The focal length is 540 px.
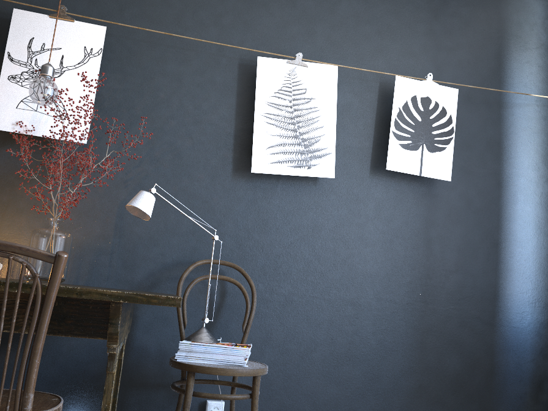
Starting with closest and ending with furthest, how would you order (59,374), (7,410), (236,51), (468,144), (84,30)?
(7,410), (59,374), (84,30), (236,51), (468,144)

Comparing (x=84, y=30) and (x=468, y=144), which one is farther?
(x=468, y=144)

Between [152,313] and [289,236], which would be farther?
[289,236]

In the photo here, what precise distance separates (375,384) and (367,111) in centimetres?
155

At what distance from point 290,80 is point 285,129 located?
11.2 inches

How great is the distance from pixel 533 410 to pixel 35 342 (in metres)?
2.88

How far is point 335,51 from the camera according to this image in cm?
321

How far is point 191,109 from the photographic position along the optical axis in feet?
9.78

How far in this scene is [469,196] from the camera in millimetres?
3246

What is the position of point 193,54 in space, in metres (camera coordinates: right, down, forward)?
(-0.45, -0.84, 3.03)

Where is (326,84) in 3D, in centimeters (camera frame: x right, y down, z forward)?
(29, -68, 306)

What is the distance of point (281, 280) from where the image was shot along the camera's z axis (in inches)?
116

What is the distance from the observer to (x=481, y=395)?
3072 mm

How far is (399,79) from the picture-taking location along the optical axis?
3.15 m

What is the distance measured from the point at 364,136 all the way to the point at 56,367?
2.04 metres

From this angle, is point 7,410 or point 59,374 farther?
point 59,374

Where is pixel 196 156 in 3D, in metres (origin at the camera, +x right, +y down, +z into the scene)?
(-0.42, -0.27, 2.95)

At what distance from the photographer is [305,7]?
3.22 meters

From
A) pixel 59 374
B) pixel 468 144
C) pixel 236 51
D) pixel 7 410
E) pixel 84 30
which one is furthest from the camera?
pixel 468 144

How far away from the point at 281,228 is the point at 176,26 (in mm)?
1269

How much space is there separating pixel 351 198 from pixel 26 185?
1.72 metres

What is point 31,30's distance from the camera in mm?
2779

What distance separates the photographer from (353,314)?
2992 millimetres
